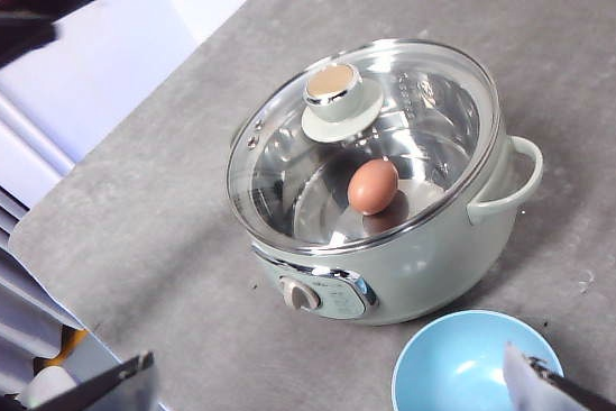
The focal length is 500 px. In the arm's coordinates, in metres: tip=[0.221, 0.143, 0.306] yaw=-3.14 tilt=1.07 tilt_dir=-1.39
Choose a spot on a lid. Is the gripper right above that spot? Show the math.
Lid: at (395, 122)
Going straight down, the gripper lands: below the picture
Gap right in the picture ≈ -0.002 m
Gap up in the picture ≈ 0.367 m
Picture right, in the arm's axes = (cos(yaw), sin(yaw)) = (cos(-3.14), sin(-3.14)) = (-1.000, -0.002)
Picture up, in the arm's axes = (-sin(yaw), cos(yaw)) = (0.002, -1.000)
Move = gap right × picture right + gap up × picture up = -0.002 × (-1.000, -0.002) + 0.367 × (0.002, -1.000) = (0.003, -0.367) m
Target = tip + move = (0.221, 0.143) + (0.003, -0.367) = (0.224, -0.224) m
Distance to move = √(0.003² + (-0.367)²) = 0.367 m
Lined up (within 0.02 m)? 0.367 ≥ 0.02, so no
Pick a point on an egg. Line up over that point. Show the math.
Egg: at (373, 188)
Going straight down, the gripper lands: below the picture
Gap right in the picture ≈ -0.029 m
Gap up in the picture ≈ 0.281 m
Picture right, in the arm's axes = (cos(yaw), sin(yaw)) = (cos(-3.14), sin(-3.14)) = (-1.000, -0.002)
Picture up, in the arm's axes = (-sin(yaw), cos(yaw)) = (0.002, -1.000)
Move = gap right × picture right + gap up × picture up = -0.029 × (-1.000, -0.002) + 0.281 × (0.002, -1.000) = (0.030, -0.281) m
Target = tip + move = (0.221, 0.143) + (0.030, -0.281) = (0.251, -0.138) m
Distance to move = √(0.030² + (-0.281)²) = 0.283 m
Lined up already (within 0.02 m)? 0.283 ≥ 0.02, so no
